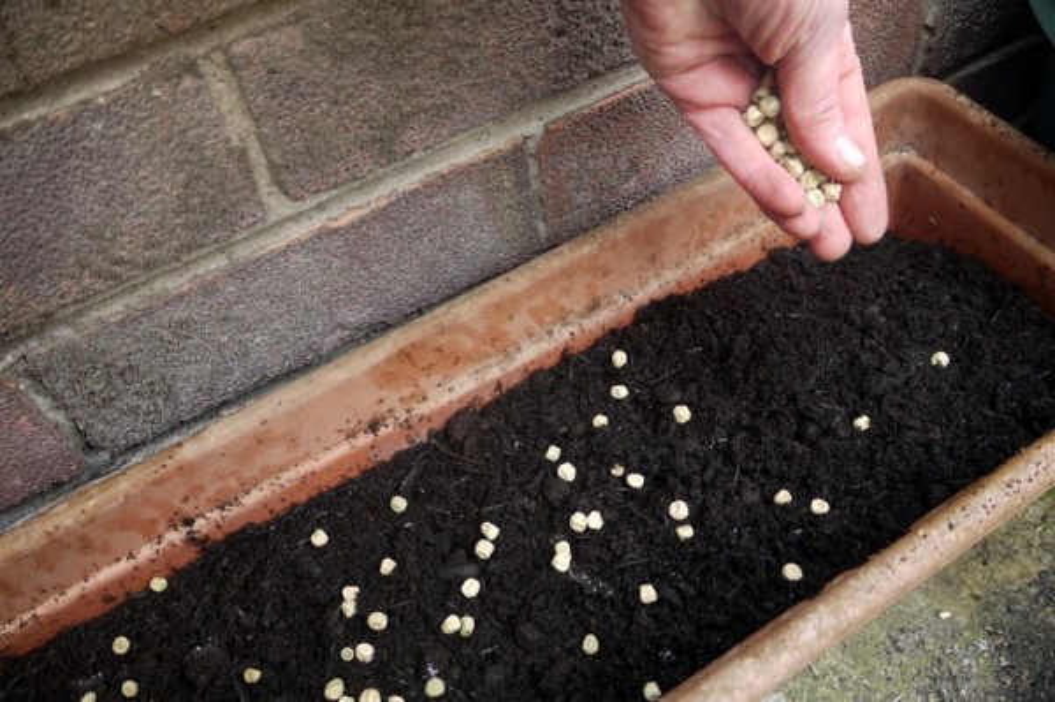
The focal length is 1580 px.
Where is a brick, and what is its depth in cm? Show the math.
Position in the image: (292, 305)
Opposite edges: (64, 407), (531, 196)
Size in the image = √((531 - 64)² + (407 - 196)²) = 512 px
Real size ≈ 20.5 cm
Depth = focal length · real size / size in the image = 1580 · 20.5 / 512 = 63.3 cm
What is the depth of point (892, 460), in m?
0.628
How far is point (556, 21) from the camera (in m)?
0.612
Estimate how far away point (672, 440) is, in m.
0.645
